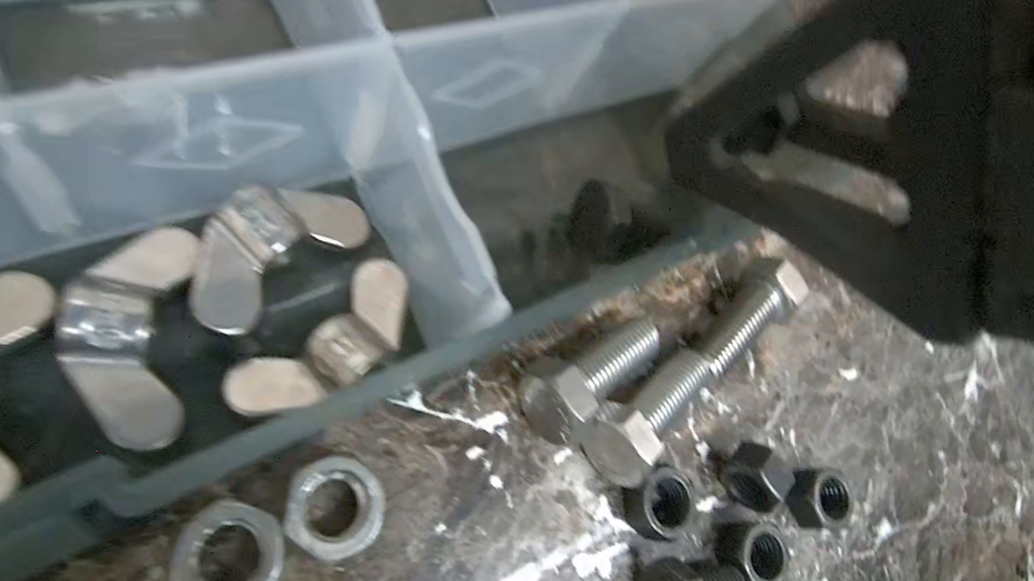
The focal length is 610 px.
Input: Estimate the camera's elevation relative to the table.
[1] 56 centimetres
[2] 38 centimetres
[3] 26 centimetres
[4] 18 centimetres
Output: 4
